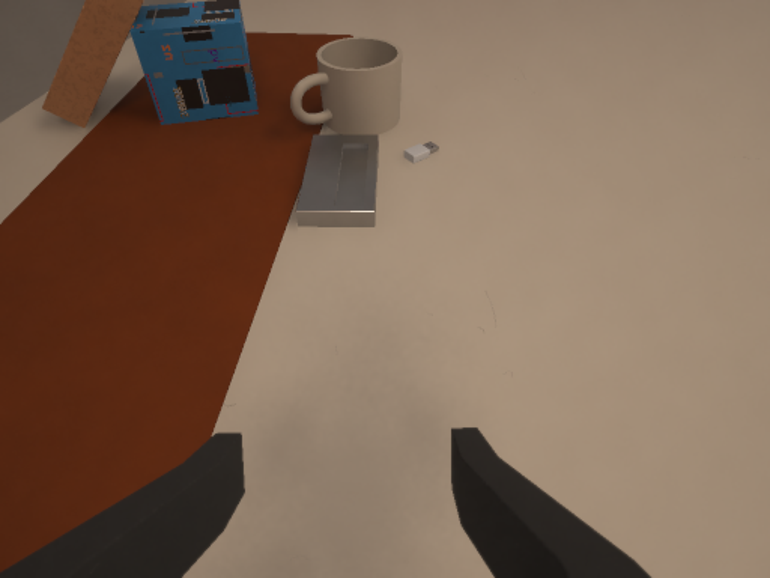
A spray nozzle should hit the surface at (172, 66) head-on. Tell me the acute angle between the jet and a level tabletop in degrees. 0
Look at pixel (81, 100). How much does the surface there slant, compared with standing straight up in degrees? 0
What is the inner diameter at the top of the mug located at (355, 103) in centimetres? 7
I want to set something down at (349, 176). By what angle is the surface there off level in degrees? 0
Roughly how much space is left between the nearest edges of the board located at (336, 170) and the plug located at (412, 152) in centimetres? 2
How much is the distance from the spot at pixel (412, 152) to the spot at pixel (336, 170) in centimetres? 8
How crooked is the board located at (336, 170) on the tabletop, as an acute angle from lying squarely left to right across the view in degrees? 89
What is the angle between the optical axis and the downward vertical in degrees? 45
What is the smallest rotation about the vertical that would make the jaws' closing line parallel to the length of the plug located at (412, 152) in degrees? 36
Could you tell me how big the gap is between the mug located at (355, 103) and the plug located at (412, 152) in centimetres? 4
